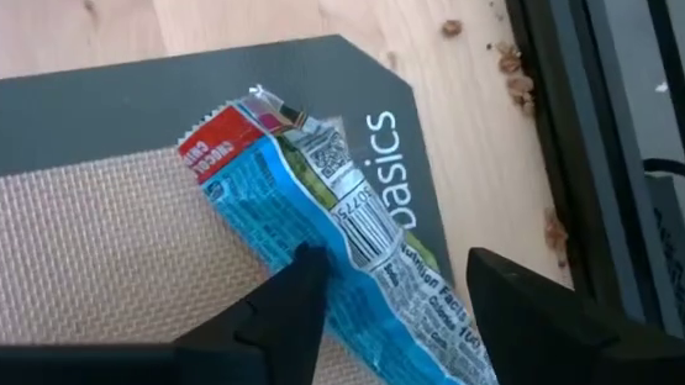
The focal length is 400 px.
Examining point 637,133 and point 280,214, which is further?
point 637,133

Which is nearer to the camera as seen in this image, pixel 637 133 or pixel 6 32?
pixel 6 32

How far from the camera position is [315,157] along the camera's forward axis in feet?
0.300

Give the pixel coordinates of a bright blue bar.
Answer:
[335, 248]

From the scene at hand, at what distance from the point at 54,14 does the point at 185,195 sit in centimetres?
5.4

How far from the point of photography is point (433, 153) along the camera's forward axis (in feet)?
0.398

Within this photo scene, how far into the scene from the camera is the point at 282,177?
8.8cm

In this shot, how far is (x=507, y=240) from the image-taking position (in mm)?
126

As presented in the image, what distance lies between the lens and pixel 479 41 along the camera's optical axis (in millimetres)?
124

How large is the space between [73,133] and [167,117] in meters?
0.022

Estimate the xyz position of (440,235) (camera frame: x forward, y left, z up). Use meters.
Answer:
(0.122, -0.030, -0.013)

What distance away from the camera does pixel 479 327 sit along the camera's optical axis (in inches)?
3.79

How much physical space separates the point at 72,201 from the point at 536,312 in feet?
0.360

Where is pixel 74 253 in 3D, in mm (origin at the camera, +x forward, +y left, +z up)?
(103, 67, -15)

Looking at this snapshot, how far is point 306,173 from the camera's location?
0.089 m

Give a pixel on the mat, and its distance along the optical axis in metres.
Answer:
[74, 237], 0.103 metres

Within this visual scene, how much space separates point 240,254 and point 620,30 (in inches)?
5.23

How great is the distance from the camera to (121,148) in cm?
10.5
